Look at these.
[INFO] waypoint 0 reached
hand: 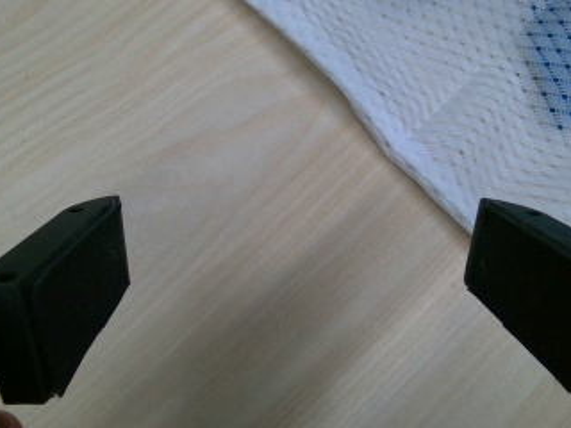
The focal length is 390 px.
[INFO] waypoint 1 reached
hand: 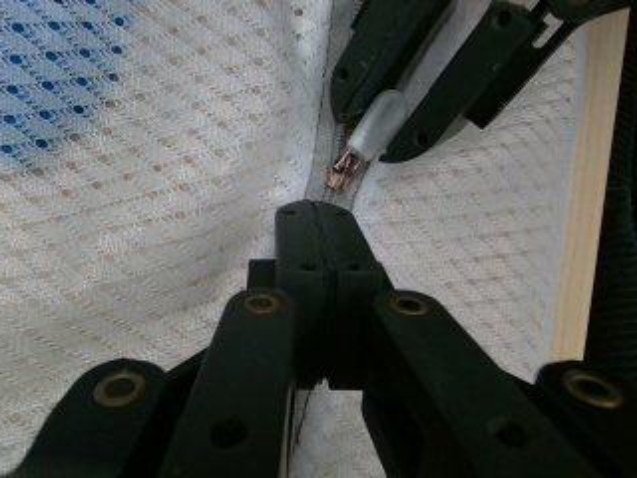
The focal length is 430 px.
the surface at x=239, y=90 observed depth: 117 mm
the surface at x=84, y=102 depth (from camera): 102 mm
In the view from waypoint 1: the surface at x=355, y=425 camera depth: 111 mm
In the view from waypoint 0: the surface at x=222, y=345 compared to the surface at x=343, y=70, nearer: the surface at x=222, y=345
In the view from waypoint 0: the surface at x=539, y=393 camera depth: 143 mm
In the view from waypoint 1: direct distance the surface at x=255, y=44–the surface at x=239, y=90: 15 mm
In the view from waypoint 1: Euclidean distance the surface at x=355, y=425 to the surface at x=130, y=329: 61 mm
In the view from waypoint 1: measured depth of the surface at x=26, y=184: 97 mm
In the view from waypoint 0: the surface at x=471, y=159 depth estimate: 161 mm
